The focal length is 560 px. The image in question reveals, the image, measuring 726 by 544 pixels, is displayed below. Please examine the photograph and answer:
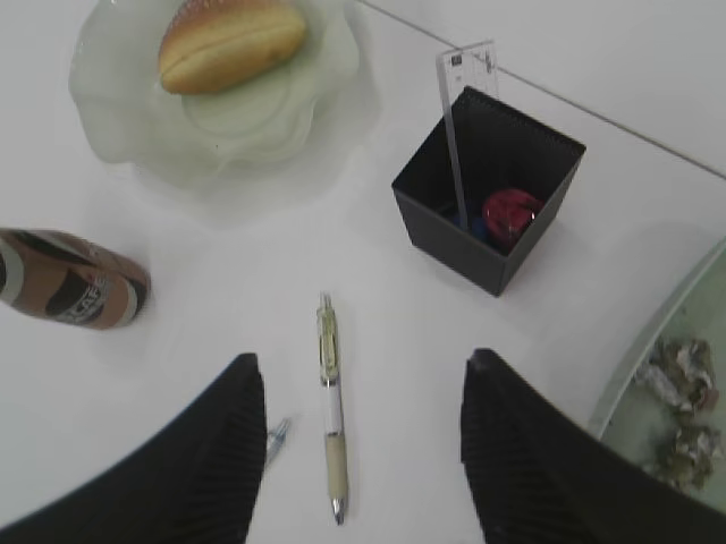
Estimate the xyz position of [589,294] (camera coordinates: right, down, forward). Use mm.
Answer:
(145, 28, 363)

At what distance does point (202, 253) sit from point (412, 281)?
0.529 ft

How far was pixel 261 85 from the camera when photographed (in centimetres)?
45.2

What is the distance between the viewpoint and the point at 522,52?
42.2 centimetres

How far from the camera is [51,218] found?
45.9cm

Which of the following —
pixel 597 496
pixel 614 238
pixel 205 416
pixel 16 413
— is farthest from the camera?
pixel 16 413

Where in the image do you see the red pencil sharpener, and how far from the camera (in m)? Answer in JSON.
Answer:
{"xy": [513, 211], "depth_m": 0.367}

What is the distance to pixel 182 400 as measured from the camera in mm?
394

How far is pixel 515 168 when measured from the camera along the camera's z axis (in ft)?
1.121

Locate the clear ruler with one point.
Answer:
(459, 126)

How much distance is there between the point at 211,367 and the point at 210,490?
0.328m

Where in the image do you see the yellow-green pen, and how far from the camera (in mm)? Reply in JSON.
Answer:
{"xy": [330, 421], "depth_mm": 366}

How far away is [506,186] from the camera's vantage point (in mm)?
373

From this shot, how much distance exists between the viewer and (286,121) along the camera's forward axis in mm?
438

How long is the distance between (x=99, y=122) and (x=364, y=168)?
0.198 metres

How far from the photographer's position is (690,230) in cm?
36.1

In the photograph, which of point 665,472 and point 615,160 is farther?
point 615,160

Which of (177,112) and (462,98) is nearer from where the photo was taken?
(462,98)

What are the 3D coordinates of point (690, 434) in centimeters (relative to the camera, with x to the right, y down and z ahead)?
(18.5, 10.5, 32.0)

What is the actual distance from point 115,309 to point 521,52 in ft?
1.141
